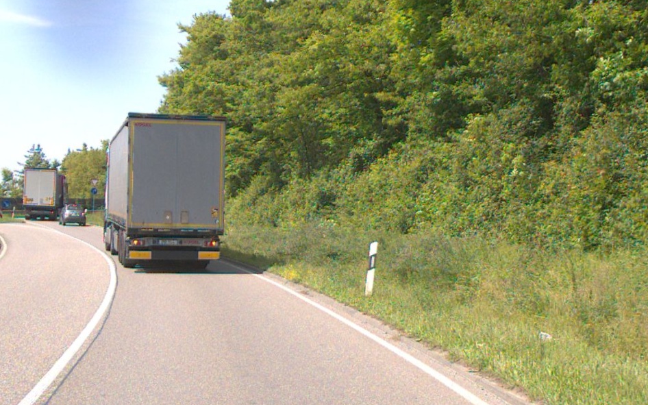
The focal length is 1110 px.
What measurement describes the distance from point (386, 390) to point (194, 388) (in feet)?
5.61

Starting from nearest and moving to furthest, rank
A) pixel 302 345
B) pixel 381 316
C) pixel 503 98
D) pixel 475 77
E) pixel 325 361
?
pixel 325 361
pixel 302 345
pixel 381 316
pixel 503 98
pixel 475 77

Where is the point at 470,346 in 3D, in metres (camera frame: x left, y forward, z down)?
(-1.54, 11.66, 1.44)

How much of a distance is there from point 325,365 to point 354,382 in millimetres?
1309

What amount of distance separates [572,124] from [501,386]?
1167 cm

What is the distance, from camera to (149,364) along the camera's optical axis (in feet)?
37.2

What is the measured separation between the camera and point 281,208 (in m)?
47.0

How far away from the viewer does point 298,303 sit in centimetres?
1932

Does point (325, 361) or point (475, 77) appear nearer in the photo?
point (325, 361)

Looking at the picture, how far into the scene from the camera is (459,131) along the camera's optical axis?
29.5m

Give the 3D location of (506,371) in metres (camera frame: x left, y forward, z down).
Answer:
(-1.67, 10.16, 1.47)

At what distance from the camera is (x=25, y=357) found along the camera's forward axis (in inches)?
469

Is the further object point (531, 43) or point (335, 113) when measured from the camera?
point (335, 113)

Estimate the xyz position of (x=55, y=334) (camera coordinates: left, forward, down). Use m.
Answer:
(3.45, 14.10, 1.62)

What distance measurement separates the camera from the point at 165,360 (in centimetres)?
1165

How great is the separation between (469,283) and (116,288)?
23.5 ft

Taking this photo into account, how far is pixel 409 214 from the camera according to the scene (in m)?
29.6

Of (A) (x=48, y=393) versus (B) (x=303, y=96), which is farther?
(B) (x=303, y=96)

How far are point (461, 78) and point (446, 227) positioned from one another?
6193 millimetres

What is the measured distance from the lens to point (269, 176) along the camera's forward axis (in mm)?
52791

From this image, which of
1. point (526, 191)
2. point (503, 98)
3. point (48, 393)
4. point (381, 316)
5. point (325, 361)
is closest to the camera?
point (48, 393)

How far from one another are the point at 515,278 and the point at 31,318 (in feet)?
24.0

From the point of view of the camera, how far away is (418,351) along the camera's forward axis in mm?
12713
